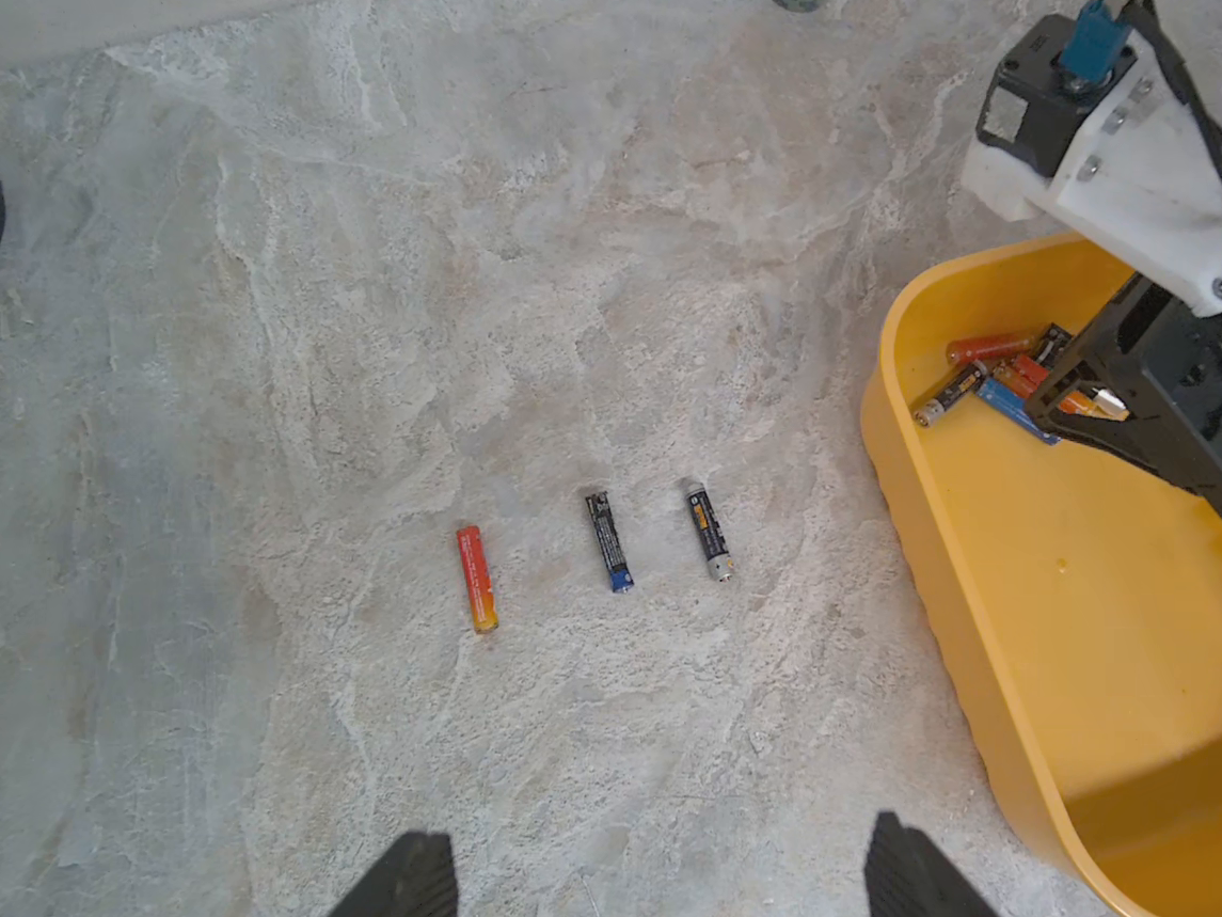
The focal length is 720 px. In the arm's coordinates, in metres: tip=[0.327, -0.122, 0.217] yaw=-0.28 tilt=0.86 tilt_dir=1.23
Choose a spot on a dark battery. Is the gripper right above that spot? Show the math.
Dark battery: pixel (600, 497)
Spot straight below the gripper: (635, 782)
Gap right in the image ~ -0.017 m
Gap up in the image ~ 0.106 m
Image right, in the arm's axes = (cos(yaw), sin(yaw)) = (cos(-0.28), sin(-0.28)) = (0.961, -0.276)
Image up, in the arm's axes = (-sin(yaw), cos(yaw)) = (0.276, 0.961)
Move = gap right * image right + gap up * image up = -0.017 * (0.961, -0.276) + 0.106 * (0.276, 0.961) = (0.013, 0.107) m
New position = tip + move = (0.327, -0.122) + (0.013, 0.107) = (0.340, -0.015) m
Length of the move = sqrt(0.013**2 + 0.107**2) = 0.108 m
Lined up (within 0.02 m)? 0.108 >= 0.02, so no
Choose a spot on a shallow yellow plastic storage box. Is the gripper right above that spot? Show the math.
Shallow yellow plastic storage box: pixel (1211, 697)
Spot straight below the gripper: (635, 782)
Gap right in the image ~ 0.248 m
Gap up in the image ~ 0.030 m
Image right, in the arm's axes = (cos(yaw), sin(yaw)) = (cos(-0.28), sin(-0.28)) = (0.961, -0.276)
Image up, in the arm's axes = (-sin(yaw), cos(yaw)) = (0.276, 0.961)
Move = gap right * image right + gap up * image up = 0.248 * (0.961, -0.276) + 0.030 * (0.276, 0.961) = (0.247, -0.040) m
New position = tip + move = (0.327, -0.122) + (0.247, -0.040) = (0.574, -0.162) m
Length of the move = sqrt(0.247**2 + (-0.040)**2) = 0.250 m
Lined up (within 0.02 m)? 0.250 >= 0.02, so no
